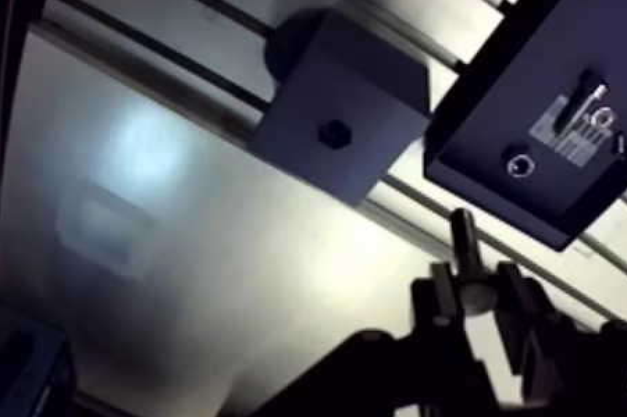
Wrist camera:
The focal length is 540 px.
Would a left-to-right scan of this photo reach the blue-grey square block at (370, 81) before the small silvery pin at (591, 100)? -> yes
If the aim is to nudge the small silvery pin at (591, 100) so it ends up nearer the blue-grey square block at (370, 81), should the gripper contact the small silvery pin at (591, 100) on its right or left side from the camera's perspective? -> right
